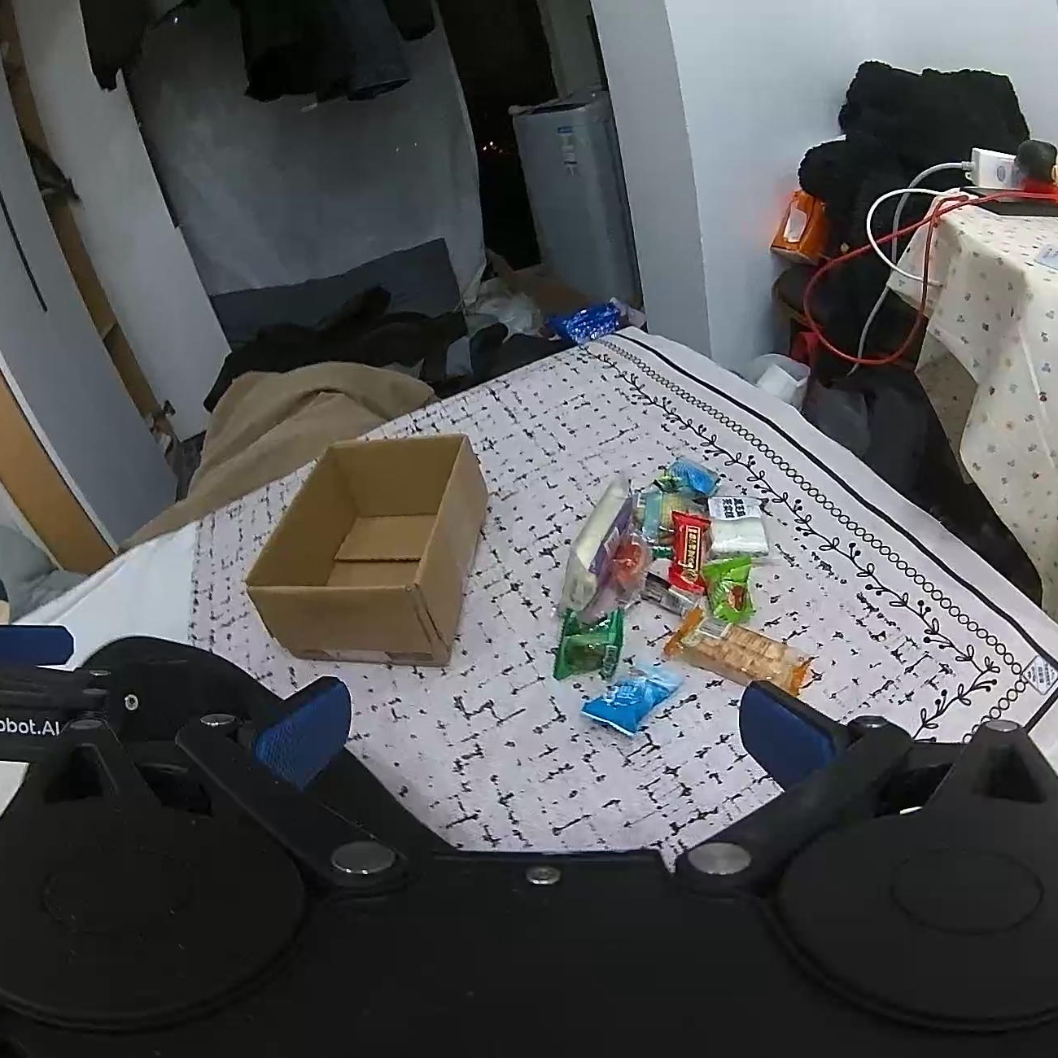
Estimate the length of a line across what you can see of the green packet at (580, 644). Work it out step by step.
Physical size ~ 4.9 cm
Edge pixels: (557, 644), (622, 644)
Size in pixels = 622 - 557 = 65 px
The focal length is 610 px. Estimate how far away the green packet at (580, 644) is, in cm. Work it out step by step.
Distance from the camera = focal length * physical size / size in pixels = 610 * 4.9 / 65 = 46.0 cm
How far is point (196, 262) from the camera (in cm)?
173.5
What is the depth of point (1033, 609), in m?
0.388
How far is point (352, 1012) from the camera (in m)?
0.035
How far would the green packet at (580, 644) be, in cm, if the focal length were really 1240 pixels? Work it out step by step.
Distance from the camera = focal length * physical size / size in pixels = 1240 * 4.9 / 65 = 93.5 cm
